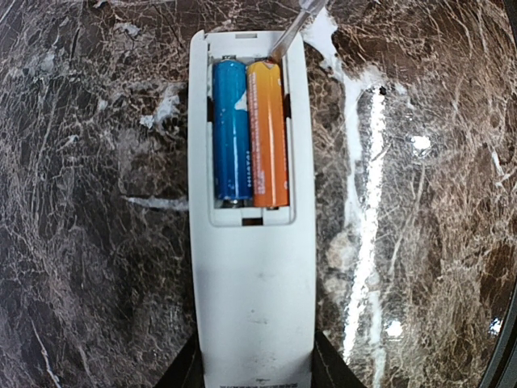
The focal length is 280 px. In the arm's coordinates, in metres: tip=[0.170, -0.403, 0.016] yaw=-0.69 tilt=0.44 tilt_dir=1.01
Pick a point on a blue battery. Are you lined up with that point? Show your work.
Blue battery: pixel (232, 145)
Spot straight below the gripper: (258, 341)
Gap right in the image ≈ -0.005 m
Gap up in the image ≈ 0.067 m
Image right, in the arm's axes = (cos(yaw), sin(yaw)) = (cos(-0.69), sin(-0.69)) = (0.771, -0.637)
Image up, in the arm's axes = (-sin(yaw), cos(yaw)) = (0.637, 0.771)
Move = gap right × image right + gap up × image up = -0.005 × (0.771, -0.637) + 0.067 × (0.637, 0.771) = (0.039, 0.055) m
New position = tip + move = (0.170, -0.403) + (0.039, 0.055) = (0.209, -0.348) m
Distance to move = √(0.039² + 0.055²) = 0.067 m
Lined up (within 0.02 m)? 0.067 ≥ 0.02, so no
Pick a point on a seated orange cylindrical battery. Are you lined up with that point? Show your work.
Seated orange cylindrical battery: pixel (264, 77)
Spot straight below the gripper: (258, 341)
Gap right in the image ≈ 0.004 m
Gap up in the image ≈ 0.088 m
Image right, in the arm's axes = (cos(yaw), sin(yaw)) = (cos(-0.69), sin(-0.69)) = (0.771, -0.637)
Image up, in the arm's axes = (-sin(yaw), cos(yaw)) = (0.637, 0.771)
Move = gap right × image right + gap up × image up = 0.004 × (0.771, -0.637) + 0.088 × (0.637, 0.771) = (0.059, 0.065) m
New position = tip + move = (0.170, -0.403) + (0.059, 0.065) = (0.229, -0.338) m
Distance to move = √(0.059² + 0.065²) = 0.088 m
Lined up (within 0.02 m)? 0.088 ≥ 0.02, so no
